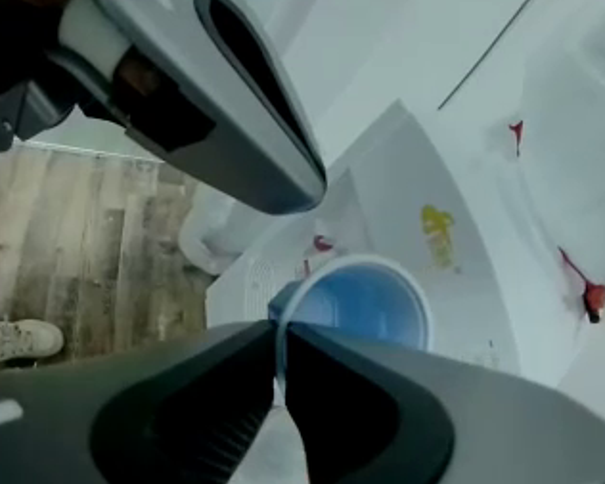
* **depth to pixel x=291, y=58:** 62.8cm
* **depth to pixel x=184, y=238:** 83.8cm
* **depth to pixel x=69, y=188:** 76.7cm
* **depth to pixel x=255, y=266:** 53.5cm
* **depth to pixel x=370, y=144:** 29.3cm
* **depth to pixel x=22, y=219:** 65.4cm
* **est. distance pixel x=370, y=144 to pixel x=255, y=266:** 32.7cm
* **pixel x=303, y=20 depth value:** 53.8cm
